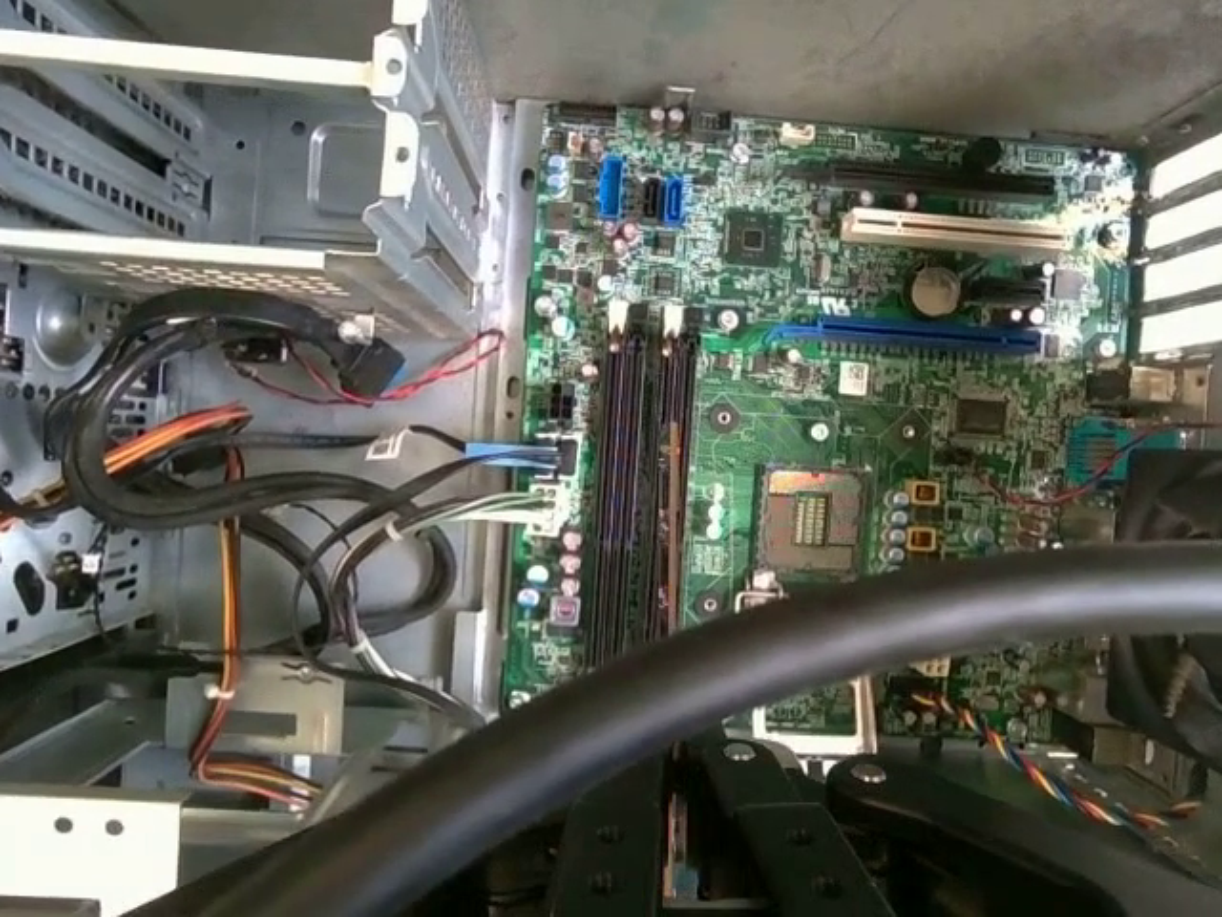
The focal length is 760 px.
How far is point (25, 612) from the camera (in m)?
0.24
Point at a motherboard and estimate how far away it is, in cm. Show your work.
Position in the image: (825, 348)
Endpoints: (528, 401), (1122, 444)
Size in pixels = sqrt((1122 - 528)^2 + (444 - 401)^2) = 596 px
Real size ≈ 23.1 cm
Depth = focal length * real size / size in pixels = 760 * 23.1 / 596 = 29.5 cm
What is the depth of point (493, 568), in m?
0.31
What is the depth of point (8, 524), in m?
0.22
